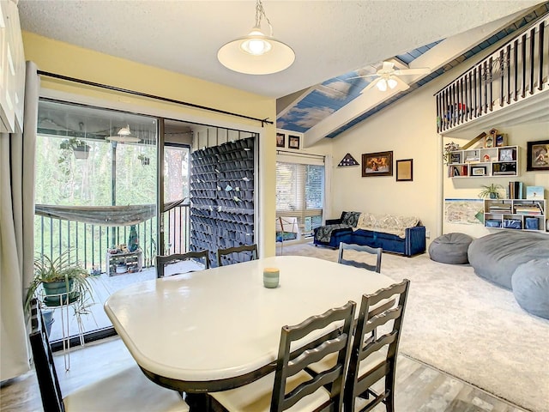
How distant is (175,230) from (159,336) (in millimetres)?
4653

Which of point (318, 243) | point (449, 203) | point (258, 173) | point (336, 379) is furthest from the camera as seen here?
point (318, 243)

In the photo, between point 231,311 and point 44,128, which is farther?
point 44,128

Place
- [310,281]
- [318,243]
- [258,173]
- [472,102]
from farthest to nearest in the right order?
[318,243] > [472,102] > [258,173] > [310,281]

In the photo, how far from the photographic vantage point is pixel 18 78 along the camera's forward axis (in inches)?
68.7

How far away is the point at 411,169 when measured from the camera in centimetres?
646

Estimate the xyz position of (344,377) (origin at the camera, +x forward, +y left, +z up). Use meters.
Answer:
(1.25, -0.30, -0.73)

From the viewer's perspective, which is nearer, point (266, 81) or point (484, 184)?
point (266, 81)

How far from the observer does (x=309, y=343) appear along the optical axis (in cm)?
113

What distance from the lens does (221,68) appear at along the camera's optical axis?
9.59 feet

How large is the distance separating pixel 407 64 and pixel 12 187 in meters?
5.96

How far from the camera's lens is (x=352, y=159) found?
7594 mm

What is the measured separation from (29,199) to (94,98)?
3.35ft

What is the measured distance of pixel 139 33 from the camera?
89.8 inches

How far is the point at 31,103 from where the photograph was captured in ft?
6.89

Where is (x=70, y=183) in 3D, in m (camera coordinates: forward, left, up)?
(2.68, 1.88, 0.21)

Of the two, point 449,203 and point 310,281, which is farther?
point 449,203

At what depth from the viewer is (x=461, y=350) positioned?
95.7 inches

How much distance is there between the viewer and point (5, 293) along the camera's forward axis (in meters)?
2.01

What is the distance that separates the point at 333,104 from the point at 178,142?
136 inches

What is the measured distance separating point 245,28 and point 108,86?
1.36m

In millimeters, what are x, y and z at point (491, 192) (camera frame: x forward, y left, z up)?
(5293, -3954, 242)

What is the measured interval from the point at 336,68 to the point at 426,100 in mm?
4220
